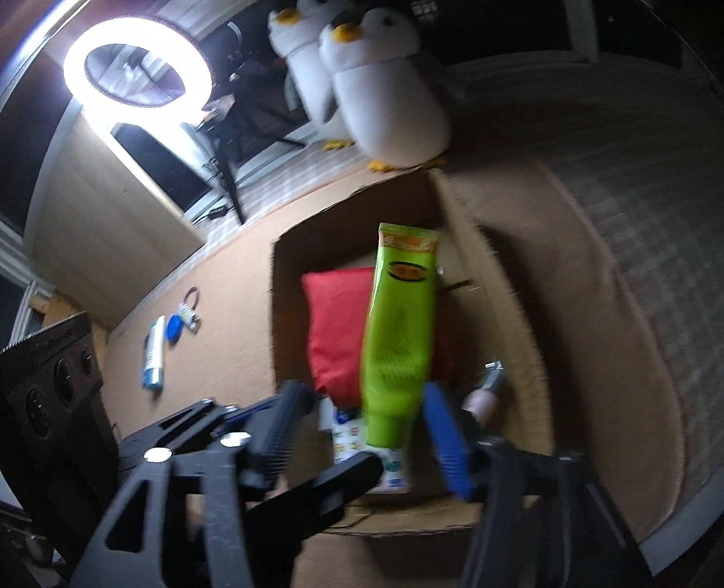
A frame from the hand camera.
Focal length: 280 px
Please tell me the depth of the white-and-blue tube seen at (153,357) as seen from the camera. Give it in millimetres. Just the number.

384

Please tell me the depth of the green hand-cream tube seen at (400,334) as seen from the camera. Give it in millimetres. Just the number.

162

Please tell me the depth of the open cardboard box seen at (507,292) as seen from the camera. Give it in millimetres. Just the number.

155

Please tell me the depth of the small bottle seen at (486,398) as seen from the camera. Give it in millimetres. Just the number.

168

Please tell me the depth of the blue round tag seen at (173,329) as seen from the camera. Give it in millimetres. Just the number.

400

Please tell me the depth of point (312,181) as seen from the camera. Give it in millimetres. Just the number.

396

